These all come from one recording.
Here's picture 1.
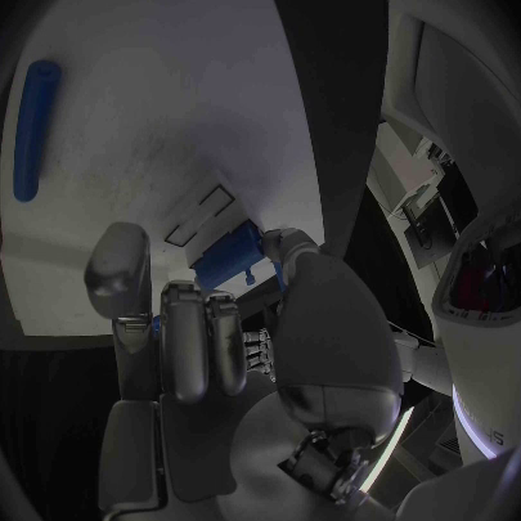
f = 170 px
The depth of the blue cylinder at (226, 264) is 13.0 cm.
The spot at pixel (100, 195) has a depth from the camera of 7.0 cm.
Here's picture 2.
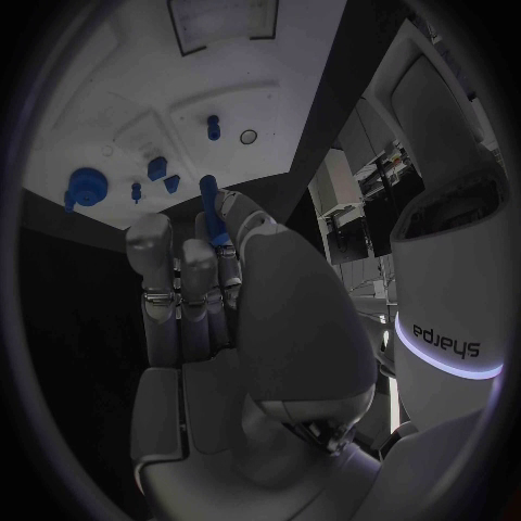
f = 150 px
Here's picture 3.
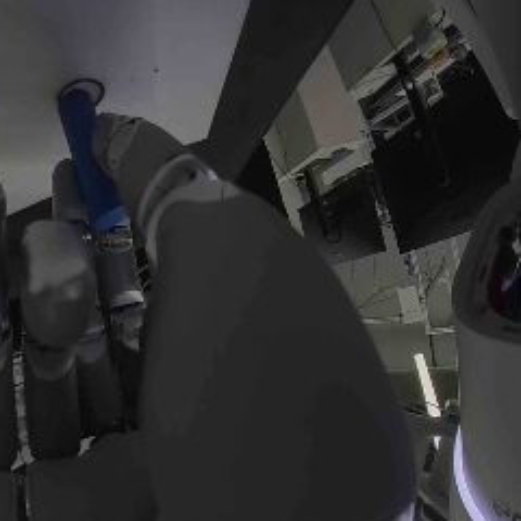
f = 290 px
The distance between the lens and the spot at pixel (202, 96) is 17.0 cm.
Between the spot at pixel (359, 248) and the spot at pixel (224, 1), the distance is 159.5 cm.
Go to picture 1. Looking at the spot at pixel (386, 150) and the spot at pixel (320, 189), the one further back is the spot at pixel (386, 150).
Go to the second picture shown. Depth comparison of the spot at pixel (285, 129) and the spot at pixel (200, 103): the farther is the spot at pixel (285, 129).
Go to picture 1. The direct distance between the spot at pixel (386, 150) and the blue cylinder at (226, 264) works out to 155.1 cm.
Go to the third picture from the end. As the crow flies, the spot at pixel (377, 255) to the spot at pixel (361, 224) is 23.2 cm.
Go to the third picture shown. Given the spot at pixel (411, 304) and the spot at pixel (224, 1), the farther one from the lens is the spot at pixel (411, 304).
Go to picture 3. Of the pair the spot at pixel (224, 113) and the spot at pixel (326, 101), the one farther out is the spot at pixel (326, 101).
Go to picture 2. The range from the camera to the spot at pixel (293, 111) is 14.2 cm.
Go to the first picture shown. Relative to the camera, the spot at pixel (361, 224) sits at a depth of 123.9 cm.
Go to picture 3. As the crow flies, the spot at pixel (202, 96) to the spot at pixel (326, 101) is 142.7 cm.
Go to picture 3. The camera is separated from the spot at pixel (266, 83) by 19.6 cm.
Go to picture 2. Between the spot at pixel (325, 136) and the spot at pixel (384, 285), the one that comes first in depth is the spot at pixel (325, 136).
